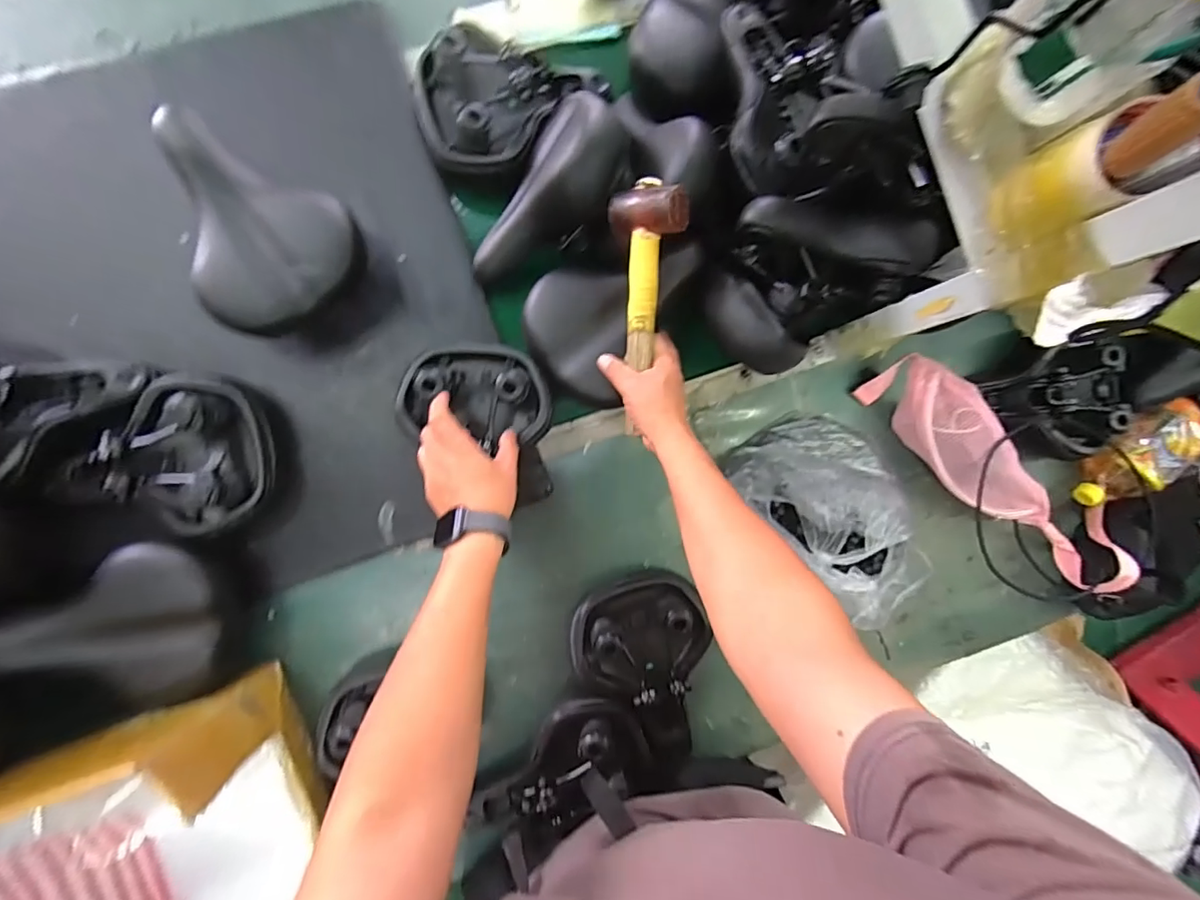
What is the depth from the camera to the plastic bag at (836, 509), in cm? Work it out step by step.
Opposite edges: (767, 426), (913, 595)
True span across the line of sight ≈ 30.3 cm
Span in pixels = √((913 - 767)² + (595 - 426)²) = 223 px
Focal length ≈ 510 px
Distance from the camera = focal length × true span / span in pixels = 510 × 30.3 / 223 = 69.3 cm
